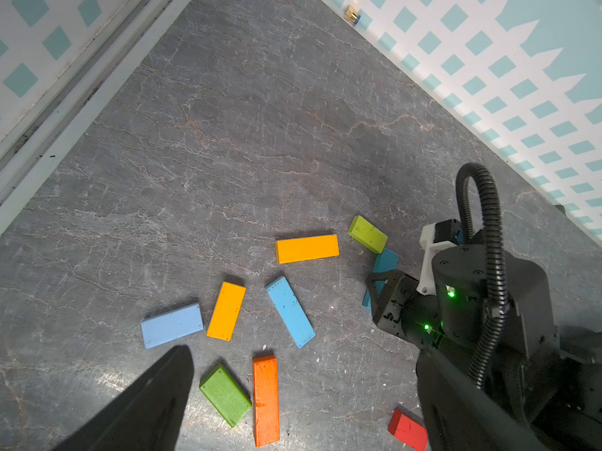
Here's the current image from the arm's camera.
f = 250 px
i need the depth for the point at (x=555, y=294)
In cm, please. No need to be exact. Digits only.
56

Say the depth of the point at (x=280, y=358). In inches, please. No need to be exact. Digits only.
13

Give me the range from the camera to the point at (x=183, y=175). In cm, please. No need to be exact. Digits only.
32

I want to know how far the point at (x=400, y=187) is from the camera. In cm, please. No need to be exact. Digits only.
44

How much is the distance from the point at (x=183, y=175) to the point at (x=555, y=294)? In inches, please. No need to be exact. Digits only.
31

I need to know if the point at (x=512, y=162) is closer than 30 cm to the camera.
No

